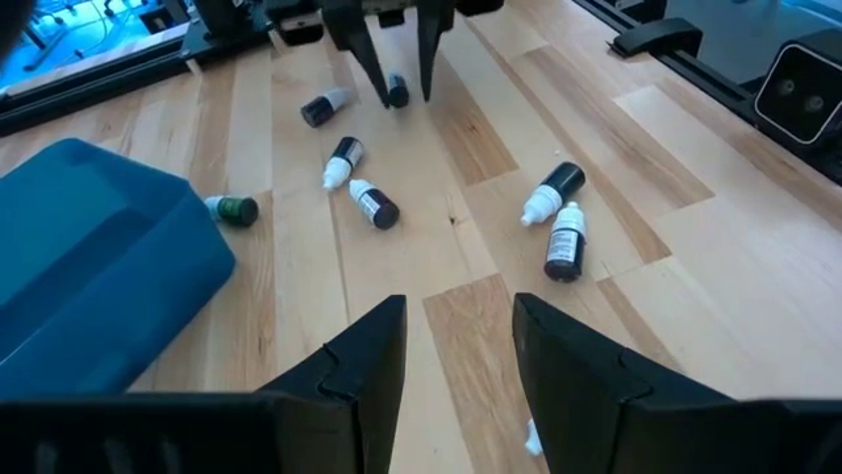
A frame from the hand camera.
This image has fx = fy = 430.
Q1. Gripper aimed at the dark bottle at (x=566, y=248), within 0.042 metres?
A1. No.

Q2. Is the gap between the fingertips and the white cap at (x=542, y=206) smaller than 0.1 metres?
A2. No.

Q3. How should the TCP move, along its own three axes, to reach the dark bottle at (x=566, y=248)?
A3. Right: 0.062 metres, then down: 0.022 metres, then forward: 0.108 metres.

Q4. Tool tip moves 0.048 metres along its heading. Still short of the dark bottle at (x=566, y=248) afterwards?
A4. Yes.

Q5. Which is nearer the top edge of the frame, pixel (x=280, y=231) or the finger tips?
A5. Pixel (x=280, y=231).

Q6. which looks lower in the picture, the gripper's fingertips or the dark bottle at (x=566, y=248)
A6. The gripper's fingertips.

